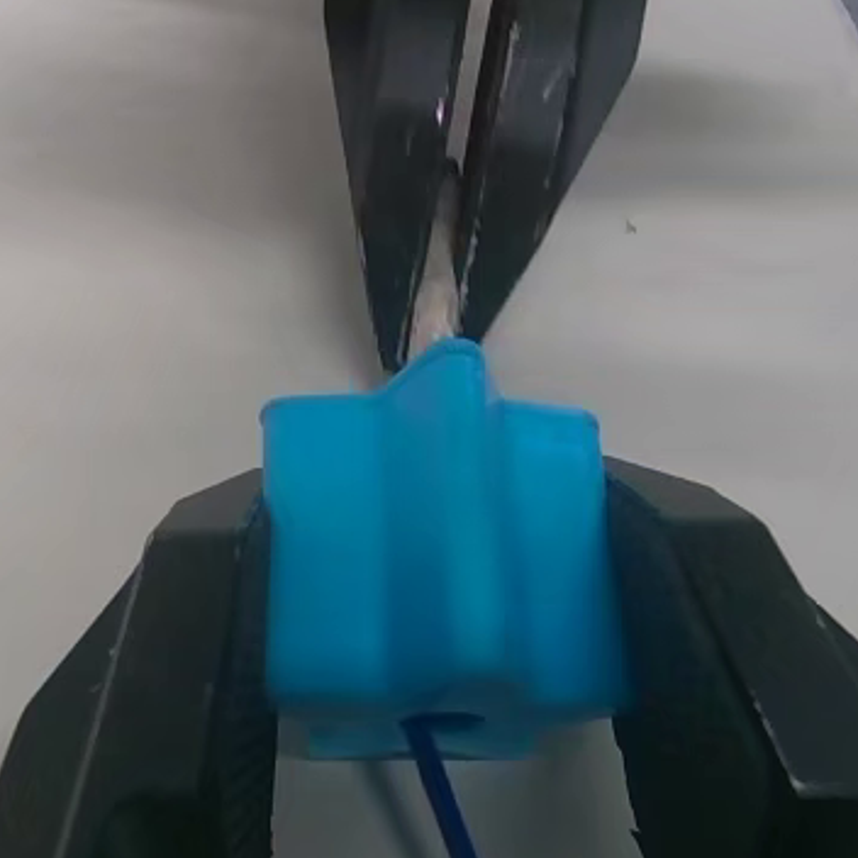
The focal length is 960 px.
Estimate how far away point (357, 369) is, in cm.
12.1
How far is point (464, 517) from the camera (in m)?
0.080
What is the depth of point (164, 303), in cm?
12.4
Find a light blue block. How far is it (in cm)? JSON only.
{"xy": [442, 598], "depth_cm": 7.7}
